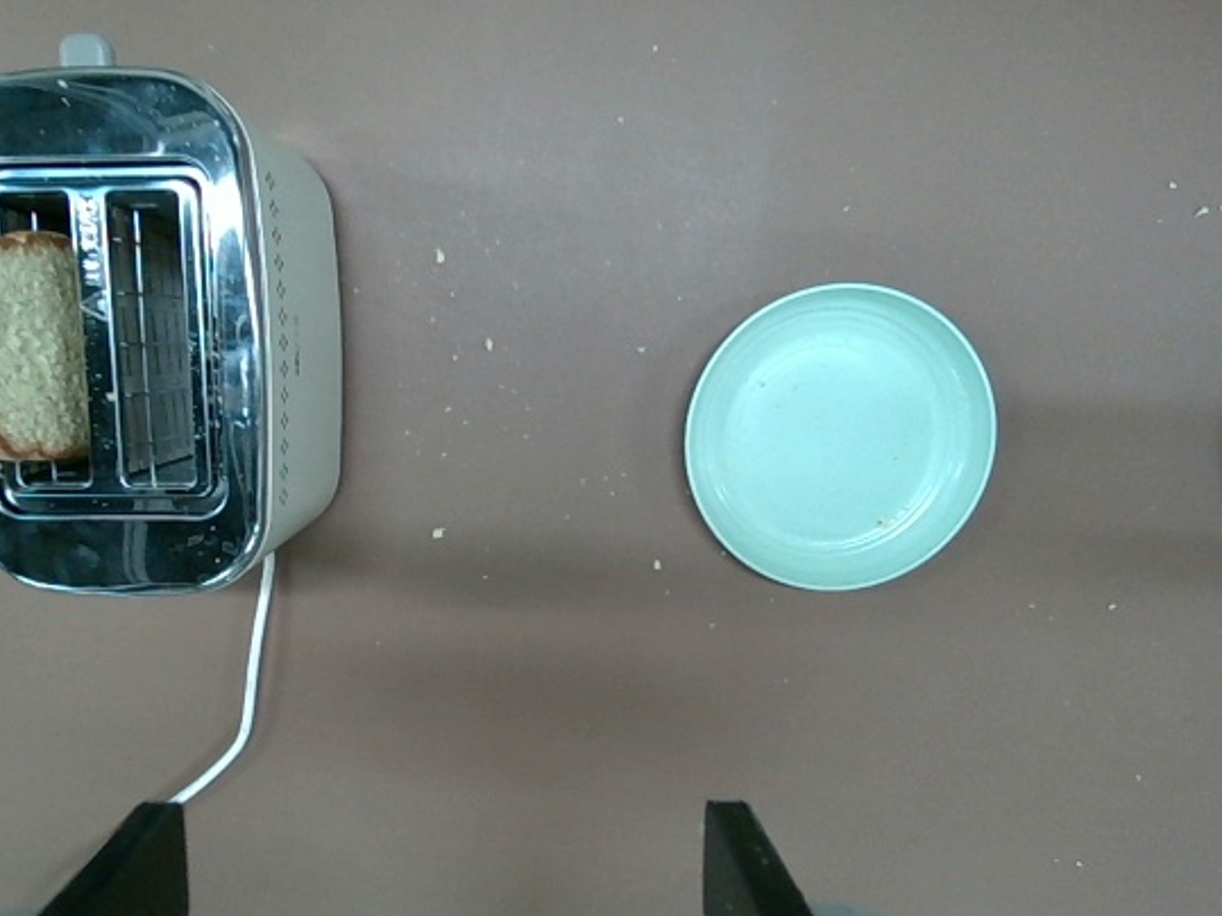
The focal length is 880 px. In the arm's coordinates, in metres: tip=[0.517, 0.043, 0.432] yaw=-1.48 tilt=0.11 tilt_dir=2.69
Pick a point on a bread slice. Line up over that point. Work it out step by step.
Bread slice: at (10, 318)
Going straight down, the gripper lands at: (526, 460)
Offset right in the image ≈ -0.220 m
Offset up in the image ≈ 0.098 m
Image right, in the arm's axes = (cos(yaw), sin(yaw)) = (cos(-1.48), sin(-1.48)) = (0.091, -0.996)
Image up, in the arm's axes = (-sin(yaw), cos(yaw)) = (0.996, 0.091)
Move = offset right * image right + offset up * image up = -0.220 * (0.091, -0.996) + 0.098 * (0.996, 0.091) = (0.078, 0.228) m
New position = tip + move = (0.517, 0.043) + (0.078, 0.228) = (0.595, 0.271) m
Distance to move = sqrt(0.078^2 + 0.228^2) = 0.241 m
Lined up to begin with (within 0.02 m)? 0.241 >= 0.02, so no
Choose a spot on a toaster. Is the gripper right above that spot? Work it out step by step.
Toaster: at (196, 223)
Going straight down, the gripper lands at: (526, 460)
Offset right in the image ≈ -0.142 m
Offset up in the image ≈ 0.139 m
Image right, in the arm's axes = (cos(yaw), sin(yaw)) = (cos(-1.48), sin(-1.48)) = (0.091, -0.996)
Image up, in the arm's axes = (-sin(yaw), cos(yaw)) = (0.996, 0.091)
Move = offset right * image right + offset up * image up = -0.142 * (0.091, -0.996) + 0.139 * (0.996, 0.091) = (0.126, 0.154) m
New position = tip + move = (0.517, 0.043) + (0.126, 0.154) = (0.643, 0.197) m
Distance to move = sqrt(0.126^2 + 0.154^2) = 0.199 m
Lined up (within 0.02 m)? 0.199 >= 0.02, so no
